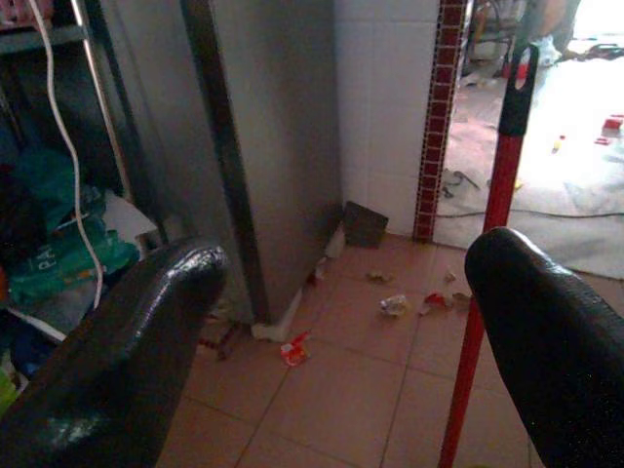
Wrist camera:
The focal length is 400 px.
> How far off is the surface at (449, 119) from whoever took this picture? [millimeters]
1226 mm
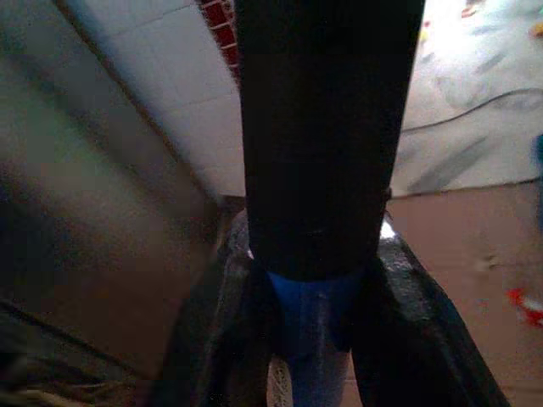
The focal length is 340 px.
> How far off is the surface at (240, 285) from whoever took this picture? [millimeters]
61 mm
